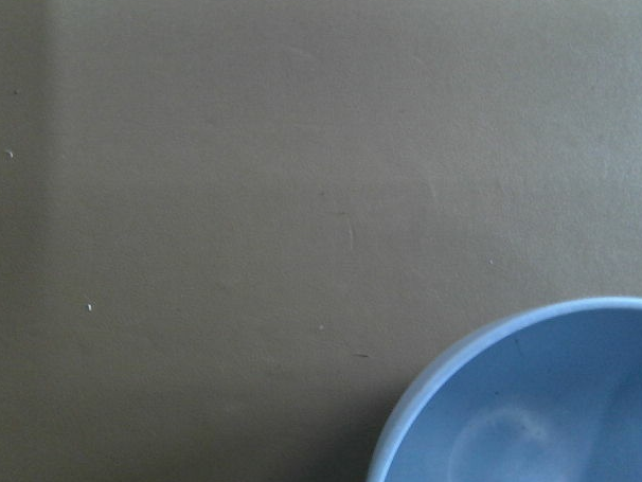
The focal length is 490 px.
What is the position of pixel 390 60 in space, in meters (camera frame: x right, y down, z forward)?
(0.027, -0.070, 0.190)

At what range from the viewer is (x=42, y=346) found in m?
0.179

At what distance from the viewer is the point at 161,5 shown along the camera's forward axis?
7.37 inches

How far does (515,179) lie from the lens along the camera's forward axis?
0.625 ft

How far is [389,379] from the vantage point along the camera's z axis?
0.184 m

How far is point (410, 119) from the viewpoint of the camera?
19.0 centimetres

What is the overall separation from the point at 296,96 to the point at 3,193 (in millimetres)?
114

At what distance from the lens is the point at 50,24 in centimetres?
18.5

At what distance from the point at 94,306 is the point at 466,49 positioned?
6.75 inches

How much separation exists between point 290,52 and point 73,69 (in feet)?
0.269

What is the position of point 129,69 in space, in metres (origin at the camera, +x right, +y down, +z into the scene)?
(-0.072, -0.065, 0.185)

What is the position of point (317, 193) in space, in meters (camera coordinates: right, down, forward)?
(-0.001, -0.018, 0.186)

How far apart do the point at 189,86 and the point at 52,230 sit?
0.074m

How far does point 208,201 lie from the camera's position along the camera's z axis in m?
0.184

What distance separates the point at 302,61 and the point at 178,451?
0.152 metres

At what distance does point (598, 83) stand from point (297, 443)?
0.593ft

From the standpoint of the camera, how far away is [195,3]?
7.40 inches

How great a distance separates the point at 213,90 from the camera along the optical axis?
7.34 inches
